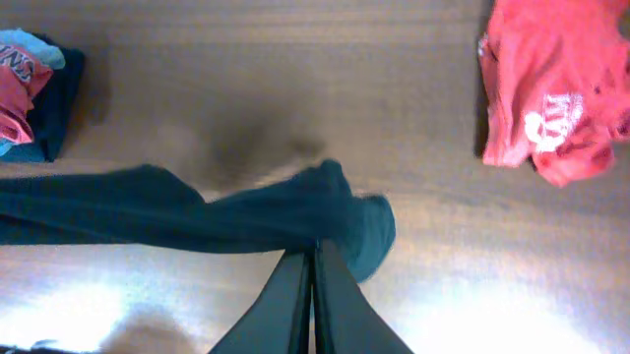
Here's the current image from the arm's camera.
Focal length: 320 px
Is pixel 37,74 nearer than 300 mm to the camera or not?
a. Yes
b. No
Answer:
b
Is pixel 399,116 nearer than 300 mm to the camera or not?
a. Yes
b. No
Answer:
b
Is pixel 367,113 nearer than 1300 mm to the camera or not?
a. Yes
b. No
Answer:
a
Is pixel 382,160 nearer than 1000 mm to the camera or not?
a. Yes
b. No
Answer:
a
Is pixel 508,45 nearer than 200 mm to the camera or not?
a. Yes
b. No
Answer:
b
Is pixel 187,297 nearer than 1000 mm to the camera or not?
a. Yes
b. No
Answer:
a
